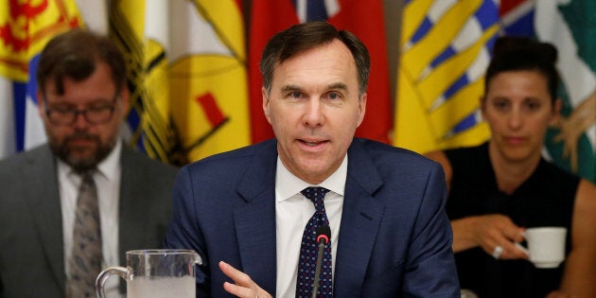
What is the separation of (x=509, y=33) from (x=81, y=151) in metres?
1.96

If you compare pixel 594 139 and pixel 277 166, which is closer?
pixel 277 166

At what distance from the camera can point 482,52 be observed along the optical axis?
694 centimetres

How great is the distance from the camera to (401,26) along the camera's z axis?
735 cm

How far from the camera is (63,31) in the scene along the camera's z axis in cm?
672

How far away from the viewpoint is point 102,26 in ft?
22.2

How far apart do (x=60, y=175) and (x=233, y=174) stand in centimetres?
209

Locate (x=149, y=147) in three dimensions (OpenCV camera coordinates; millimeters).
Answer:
(-657, -8, 6905)

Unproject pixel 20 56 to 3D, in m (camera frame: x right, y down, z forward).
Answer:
(-1.22, -0.41, 6.86)

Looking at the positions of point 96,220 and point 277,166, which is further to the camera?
point 96,220

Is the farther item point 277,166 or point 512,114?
point 512,114

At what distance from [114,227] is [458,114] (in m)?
1.63

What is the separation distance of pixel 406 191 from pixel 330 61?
0.44 m

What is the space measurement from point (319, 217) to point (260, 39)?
2.73 metres

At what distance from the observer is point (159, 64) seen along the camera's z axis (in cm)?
689

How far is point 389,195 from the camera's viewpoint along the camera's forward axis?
180 inches

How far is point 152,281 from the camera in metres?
3.13

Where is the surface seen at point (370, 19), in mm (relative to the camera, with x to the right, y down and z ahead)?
(331, -593, 7118)

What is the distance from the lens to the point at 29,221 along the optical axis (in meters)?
6.49

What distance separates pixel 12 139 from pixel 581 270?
253 centimetres

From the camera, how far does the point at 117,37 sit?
693 centimetres
